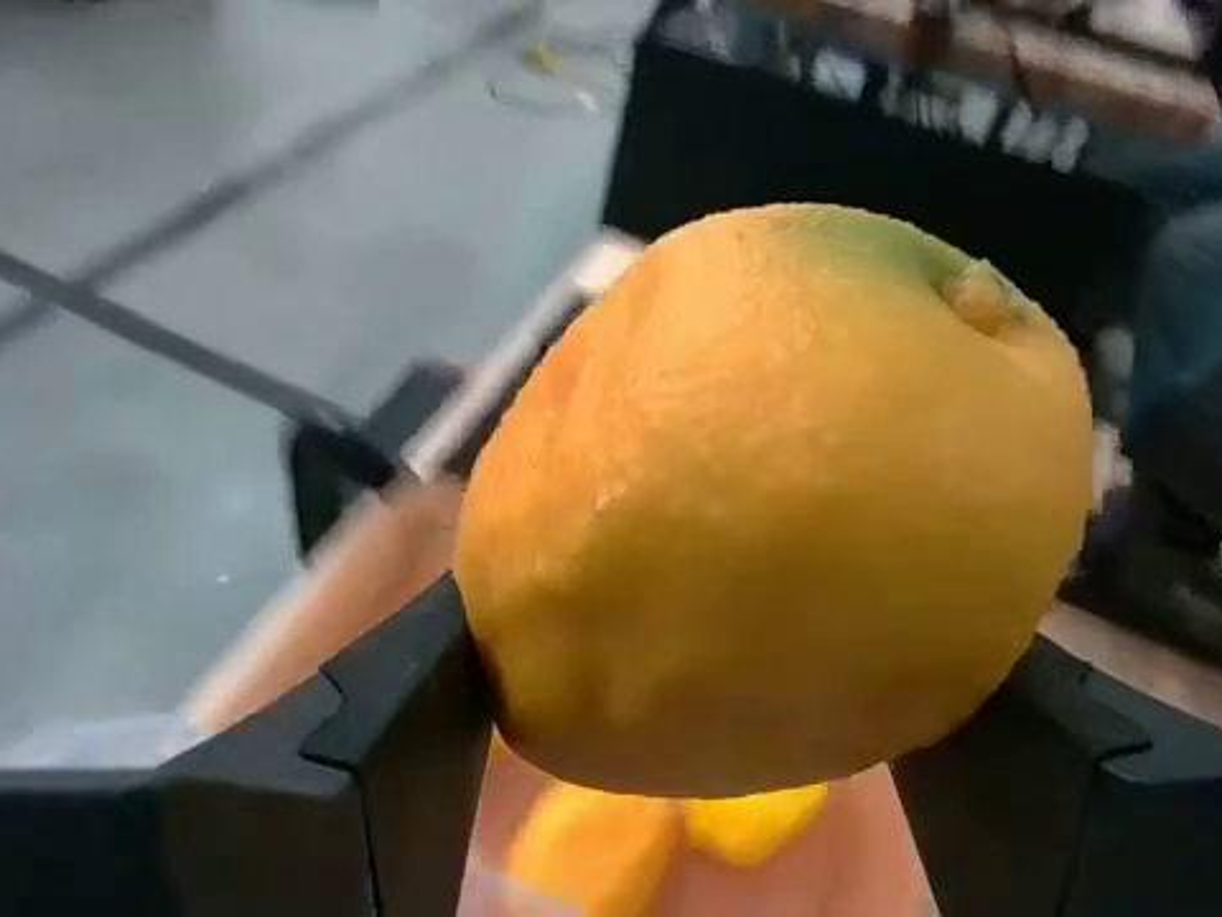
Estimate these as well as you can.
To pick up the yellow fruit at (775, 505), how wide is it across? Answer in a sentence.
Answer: The physical width of the yellow fruit at (775, 505) comes out to 5.1 cm.
